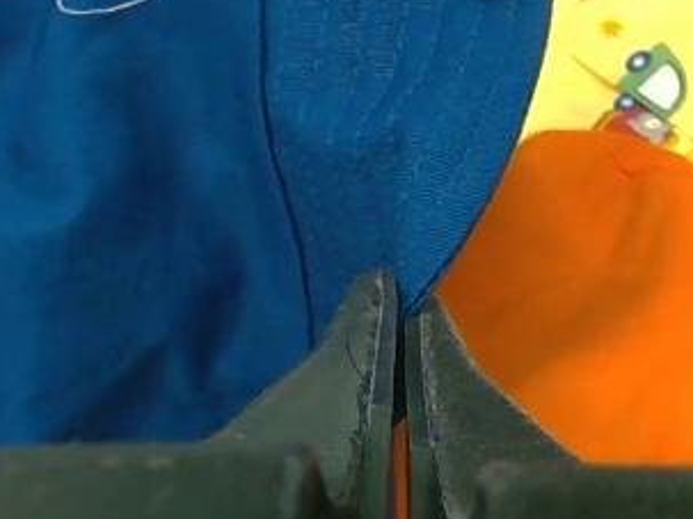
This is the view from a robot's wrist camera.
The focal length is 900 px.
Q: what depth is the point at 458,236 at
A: Around 14.0 centimeters.
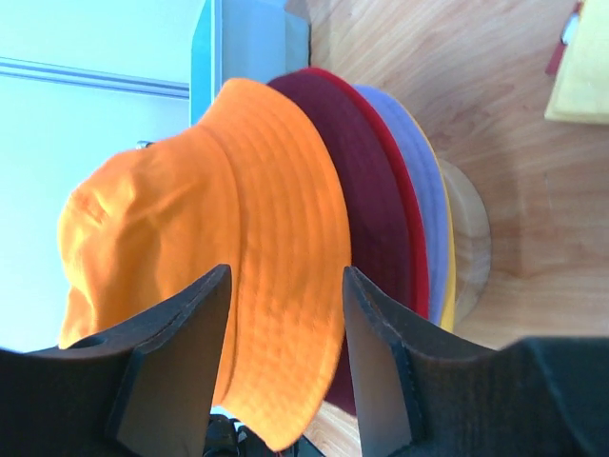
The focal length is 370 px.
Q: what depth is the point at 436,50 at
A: Around 31.4 centimeters.
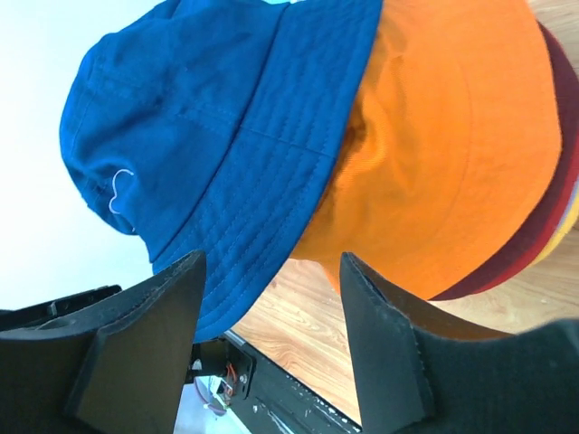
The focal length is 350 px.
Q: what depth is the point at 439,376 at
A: Around 5.5 centimeters.
